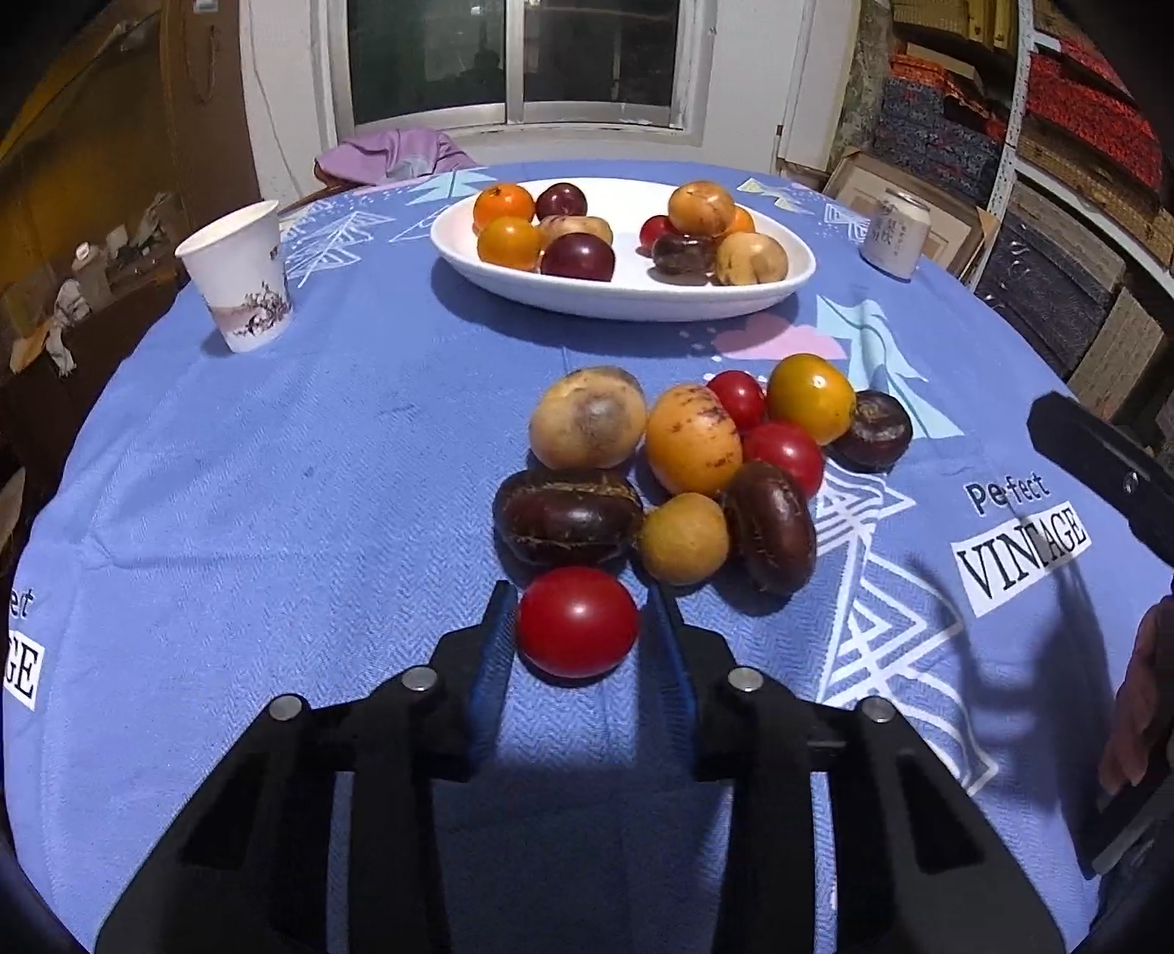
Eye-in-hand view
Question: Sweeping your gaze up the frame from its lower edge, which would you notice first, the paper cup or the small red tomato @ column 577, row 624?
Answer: the small red tomato

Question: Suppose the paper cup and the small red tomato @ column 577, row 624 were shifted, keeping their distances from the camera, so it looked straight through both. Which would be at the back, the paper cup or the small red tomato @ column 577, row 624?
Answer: the paper cup

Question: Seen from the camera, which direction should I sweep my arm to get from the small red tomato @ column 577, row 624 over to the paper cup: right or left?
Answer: left

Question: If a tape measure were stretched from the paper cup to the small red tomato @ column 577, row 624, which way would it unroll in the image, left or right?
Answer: right

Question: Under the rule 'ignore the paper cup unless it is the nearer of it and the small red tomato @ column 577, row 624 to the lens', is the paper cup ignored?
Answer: yes

